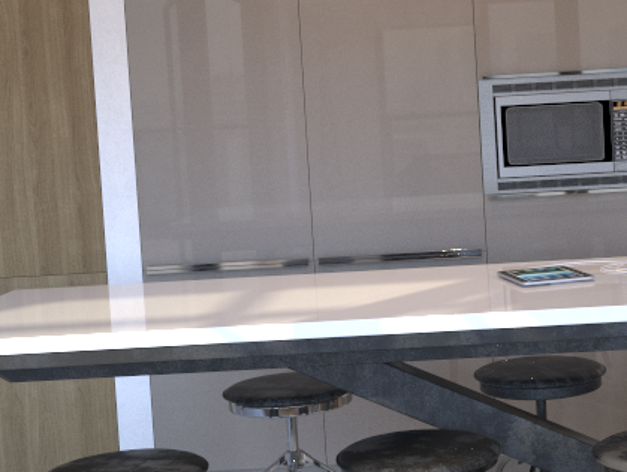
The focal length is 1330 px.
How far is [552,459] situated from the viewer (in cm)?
321

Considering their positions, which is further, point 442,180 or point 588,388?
point 442,180

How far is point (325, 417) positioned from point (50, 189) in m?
1.24

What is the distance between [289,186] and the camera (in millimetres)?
4641

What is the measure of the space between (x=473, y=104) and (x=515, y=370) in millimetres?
1302

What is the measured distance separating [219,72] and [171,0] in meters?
0.30

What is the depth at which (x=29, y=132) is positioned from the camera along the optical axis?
15.5 ft

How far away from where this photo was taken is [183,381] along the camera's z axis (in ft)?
15.6

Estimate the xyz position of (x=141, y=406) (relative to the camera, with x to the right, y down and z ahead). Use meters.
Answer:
(-0.60, 0.59, 4.78)

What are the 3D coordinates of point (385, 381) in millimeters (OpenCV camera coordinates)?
(176, 351, 3242)

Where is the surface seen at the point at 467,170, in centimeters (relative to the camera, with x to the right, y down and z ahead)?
(53, -23, 456)

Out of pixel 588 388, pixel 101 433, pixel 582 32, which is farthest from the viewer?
pixel 101 433

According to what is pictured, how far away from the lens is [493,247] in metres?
4.58

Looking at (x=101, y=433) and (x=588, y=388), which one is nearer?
(x=588, y=388)

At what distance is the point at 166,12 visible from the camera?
15.2ft

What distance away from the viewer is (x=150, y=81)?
4659 millimetres

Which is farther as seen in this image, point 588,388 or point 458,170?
point 458,170

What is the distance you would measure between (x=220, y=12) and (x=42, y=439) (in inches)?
63.9

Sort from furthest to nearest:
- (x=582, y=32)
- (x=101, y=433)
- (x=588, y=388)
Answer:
1. (x=101, y=433)
2. (x=582, y=32)
3. (x=588, y=388)

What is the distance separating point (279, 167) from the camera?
464 centimetres

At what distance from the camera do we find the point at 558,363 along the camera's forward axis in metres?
3.57

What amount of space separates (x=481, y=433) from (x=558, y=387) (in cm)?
30

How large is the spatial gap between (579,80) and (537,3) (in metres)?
0.30
